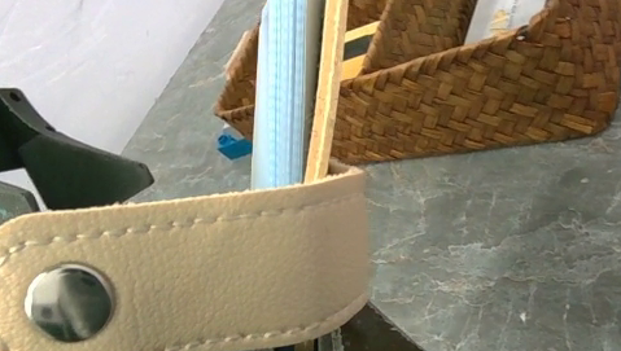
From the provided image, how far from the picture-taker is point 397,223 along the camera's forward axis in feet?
1.132

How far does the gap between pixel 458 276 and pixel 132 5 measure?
699 millimetres

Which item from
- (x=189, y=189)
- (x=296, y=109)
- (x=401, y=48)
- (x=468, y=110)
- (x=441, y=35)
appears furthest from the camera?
(x=189, y=189)

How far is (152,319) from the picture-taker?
0.220 ft

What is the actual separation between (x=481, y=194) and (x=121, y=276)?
27.5 centimetres

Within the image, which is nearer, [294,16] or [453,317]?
[294,16]

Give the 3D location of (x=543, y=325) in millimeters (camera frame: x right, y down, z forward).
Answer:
(105, 67, 249)

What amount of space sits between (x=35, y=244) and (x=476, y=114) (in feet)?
0.895

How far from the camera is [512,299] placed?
0.266m

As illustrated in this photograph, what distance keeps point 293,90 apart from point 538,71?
0.208 m

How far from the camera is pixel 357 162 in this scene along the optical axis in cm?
40.1

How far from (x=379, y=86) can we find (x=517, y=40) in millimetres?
81

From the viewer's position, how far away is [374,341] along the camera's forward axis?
0.084 metres

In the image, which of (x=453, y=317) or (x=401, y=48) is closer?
(x=453, y=317)

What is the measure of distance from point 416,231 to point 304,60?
25.4 cm

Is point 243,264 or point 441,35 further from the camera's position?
point 441,35

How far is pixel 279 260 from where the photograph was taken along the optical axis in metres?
0.072

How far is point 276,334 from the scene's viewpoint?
0.240ft

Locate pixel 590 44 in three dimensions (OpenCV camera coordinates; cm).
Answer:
(13.2, -6.2, 26.7)

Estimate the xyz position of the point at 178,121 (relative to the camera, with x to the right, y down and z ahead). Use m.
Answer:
(-0.162, -0.066, 0.688)

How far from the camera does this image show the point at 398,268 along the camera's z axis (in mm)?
324

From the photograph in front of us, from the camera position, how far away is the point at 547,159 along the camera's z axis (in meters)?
0.298

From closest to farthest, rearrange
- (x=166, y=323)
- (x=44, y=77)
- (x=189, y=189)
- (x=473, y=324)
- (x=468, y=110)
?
(x=166, y=323) → (x=473, y=324) → (x=468, y=110) → (x=189, y=189) → (x=44, y=77)
